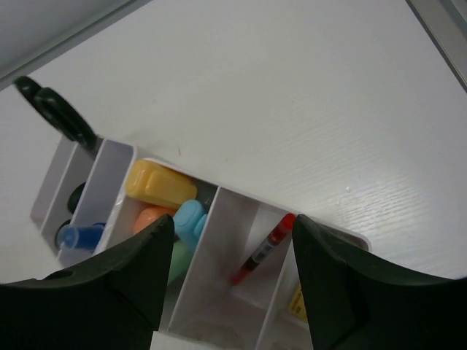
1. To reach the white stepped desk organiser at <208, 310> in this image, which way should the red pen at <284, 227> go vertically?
down
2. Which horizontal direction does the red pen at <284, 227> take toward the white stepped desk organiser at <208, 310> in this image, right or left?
left
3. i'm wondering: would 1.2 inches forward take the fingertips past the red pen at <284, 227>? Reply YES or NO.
YES
